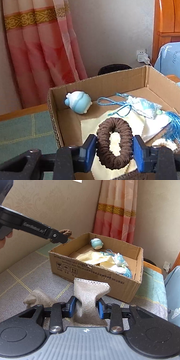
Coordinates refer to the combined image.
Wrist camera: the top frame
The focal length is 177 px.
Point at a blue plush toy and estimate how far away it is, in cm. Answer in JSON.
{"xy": [79, 102], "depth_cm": 35.4}
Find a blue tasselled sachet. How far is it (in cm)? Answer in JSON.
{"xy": [145, 107], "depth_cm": 34.4}
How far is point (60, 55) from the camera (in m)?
0.771
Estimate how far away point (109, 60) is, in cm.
130.9
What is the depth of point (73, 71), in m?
0.838
